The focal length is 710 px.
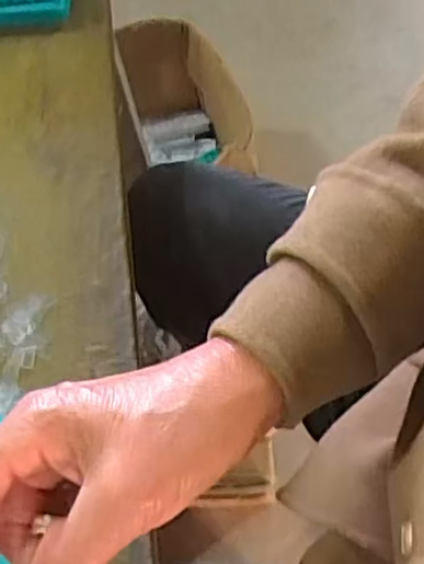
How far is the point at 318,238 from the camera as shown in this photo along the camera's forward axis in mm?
289

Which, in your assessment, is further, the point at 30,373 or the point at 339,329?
the point at 30,373

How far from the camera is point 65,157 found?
470mm

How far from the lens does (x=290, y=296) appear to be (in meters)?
0.279

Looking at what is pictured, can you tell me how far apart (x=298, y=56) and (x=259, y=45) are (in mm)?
88

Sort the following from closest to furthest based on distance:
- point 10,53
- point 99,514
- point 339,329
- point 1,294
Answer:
point 99,514
point 339,329
point 1,294
point 10,53

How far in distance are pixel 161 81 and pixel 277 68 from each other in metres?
0.395

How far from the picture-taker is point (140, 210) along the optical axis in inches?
21.01

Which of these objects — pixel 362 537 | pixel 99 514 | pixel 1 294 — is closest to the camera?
pixel 99 514

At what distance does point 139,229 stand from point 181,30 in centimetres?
61.5

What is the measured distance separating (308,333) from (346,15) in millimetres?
1320

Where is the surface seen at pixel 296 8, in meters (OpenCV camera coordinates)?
(0.167, -0.543, 1.431)

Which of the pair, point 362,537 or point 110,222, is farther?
point 110,222

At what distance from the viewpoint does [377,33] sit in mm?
1410

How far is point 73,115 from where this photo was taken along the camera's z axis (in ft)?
1.592

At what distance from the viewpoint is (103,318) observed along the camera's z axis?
0.419 meters

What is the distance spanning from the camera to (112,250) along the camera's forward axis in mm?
438

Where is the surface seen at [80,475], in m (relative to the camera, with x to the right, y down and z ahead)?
(-0.048, 0.070, 0.256)

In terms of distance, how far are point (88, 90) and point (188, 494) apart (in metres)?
0.328

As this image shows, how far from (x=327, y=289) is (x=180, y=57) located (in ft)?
2.959

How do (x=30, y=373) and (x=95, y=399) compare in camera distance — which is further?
(x=30, y=373)

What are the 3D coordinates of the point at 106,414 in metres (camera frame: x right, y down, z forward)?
(-0.038, 0.048, 0.255)

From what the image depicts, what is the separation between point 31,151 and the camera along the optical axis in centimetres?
47.3
